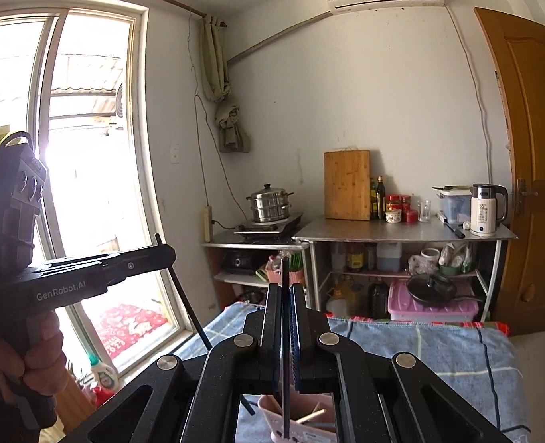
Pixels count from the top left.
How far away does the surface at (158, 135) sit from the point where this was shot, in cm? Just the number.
129.1
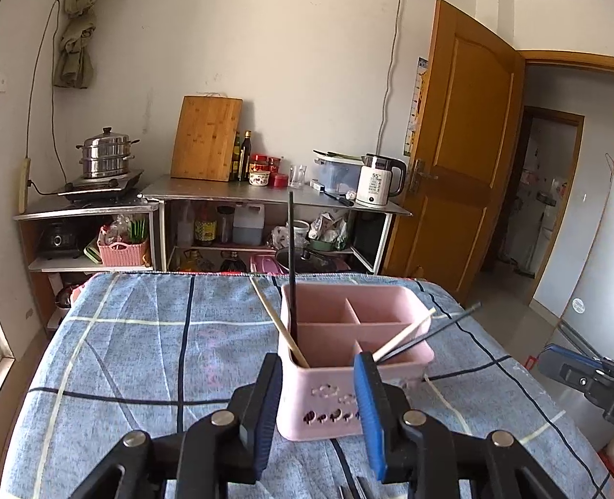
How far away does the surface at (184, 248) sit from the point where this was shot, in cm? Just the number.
144.5
